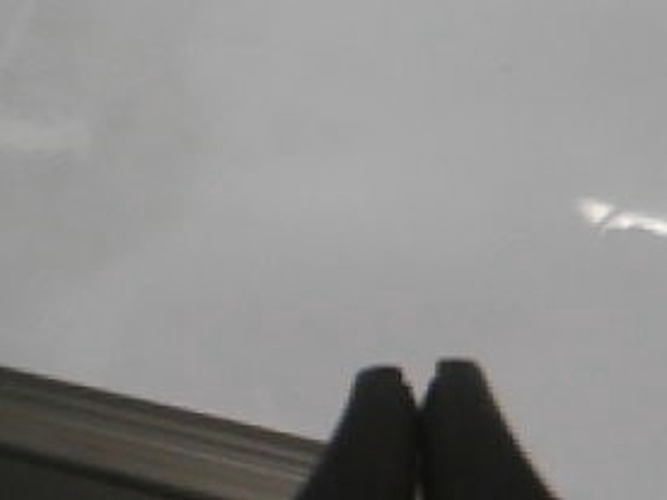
**What's the distance to the point at <310, 493> from the camera position?**
About 9.1 cm

**What distance separates the point at <209, 462> from the camera?**
About 28.8 cm

**How far into the scene is the point at <499, 165>, counting from the camera?**
About 26.3 cm

**depth from camera for the point at <559, 484>**
About 26.4 cm

**How far is the point at <88, 189> located from the point at <148, 288>?**
About 2.9 cm

**What's the camera's distance to the point at <88, 189>?**
About 29.6 cm

**Quick one: depth of the point at <97, 213>?**
About 29.6 cm

**Give an estimate of the distance between the point at <499, 165> and the point at <209, 462>.**
About 9.8 cm

